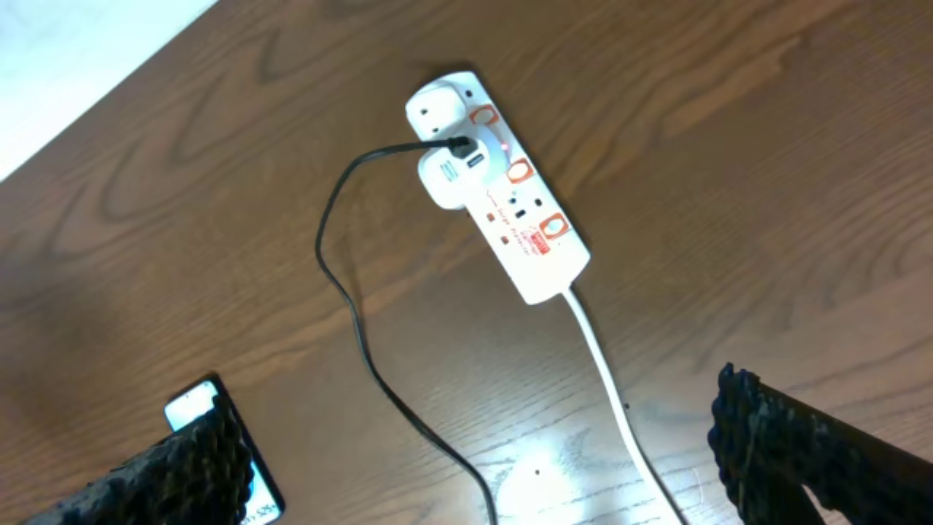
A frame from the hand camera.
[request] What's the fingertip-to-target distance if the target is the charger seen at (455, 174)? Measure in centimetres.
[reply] 28.6
